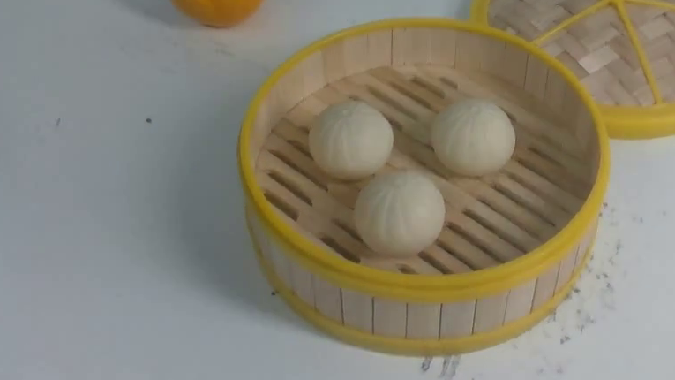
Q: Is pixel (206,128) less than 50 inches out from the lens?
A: Yes.
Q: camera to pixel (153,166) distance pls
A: ~55.8 centimeters.
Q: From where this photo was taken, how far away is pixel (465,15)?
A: ~65.2 centimeters.
